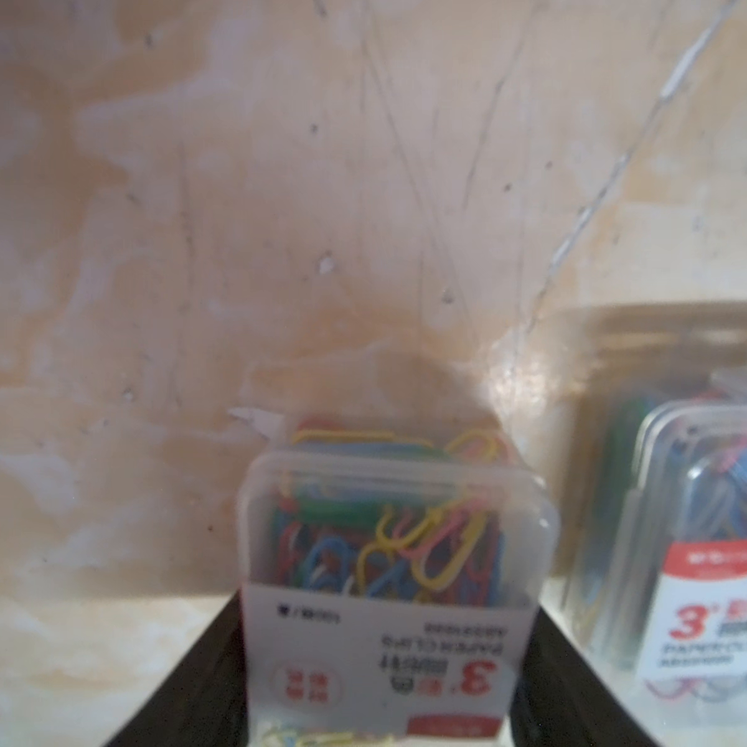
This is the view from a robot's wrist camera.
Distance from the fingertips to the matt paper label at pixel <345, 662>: 0.021 meters.
